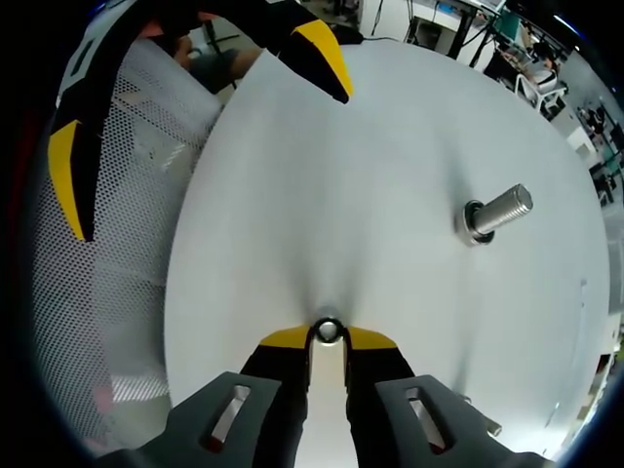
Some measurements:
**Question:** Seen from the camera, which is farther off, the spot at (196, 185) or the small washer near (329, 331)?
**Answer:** spot at (196, 185)

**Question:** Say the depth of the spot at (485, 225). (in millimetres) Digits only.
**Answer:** 111

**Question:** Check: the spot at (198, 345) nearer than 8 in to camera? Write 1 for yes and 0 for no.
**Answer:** 1

